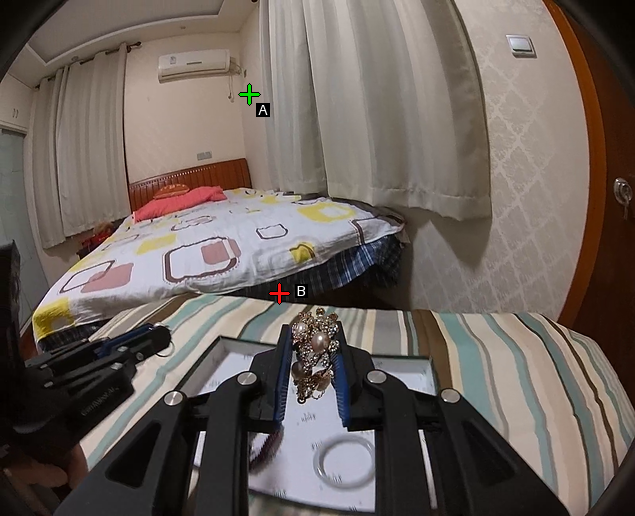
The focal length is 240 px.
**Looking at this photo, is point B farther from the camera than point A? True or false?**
false

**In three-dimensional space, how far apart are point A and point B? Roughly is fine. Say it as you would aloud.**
two hundred forty-one centimetres

